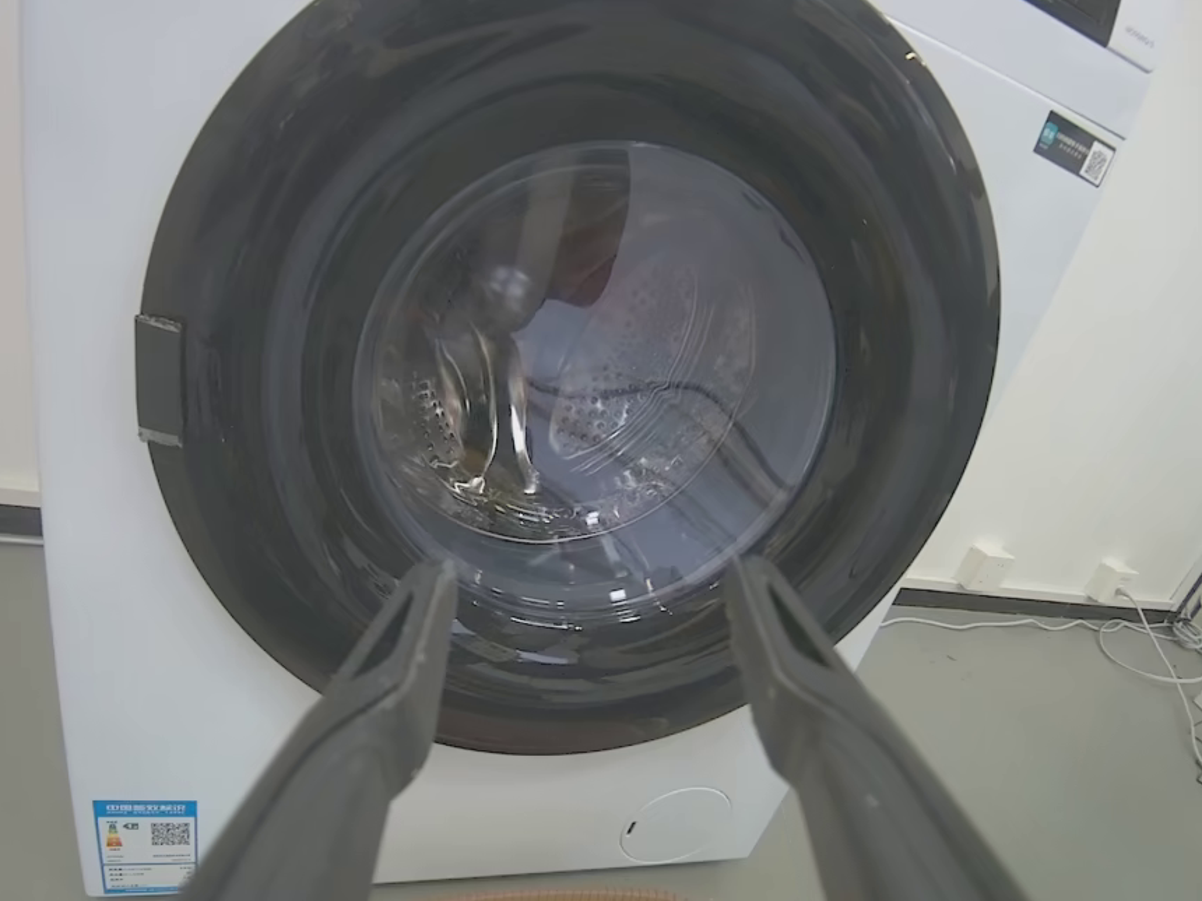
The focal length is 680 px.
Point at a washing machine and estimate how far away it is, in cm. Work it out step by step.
Position in the image: (542, 284)
Endpoints: (39, 445), (972, 445)
Size in the image = 972 - 39 = 933 px
Actual size ≈ 54.3 cm
Depth = focal length * actual size / size in the image = 680 * 54.3 / 933 = 39.6 cm
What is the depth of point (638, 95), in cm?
32.0
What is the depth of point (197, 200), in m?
0.297
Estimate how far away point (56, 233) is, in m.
0.308
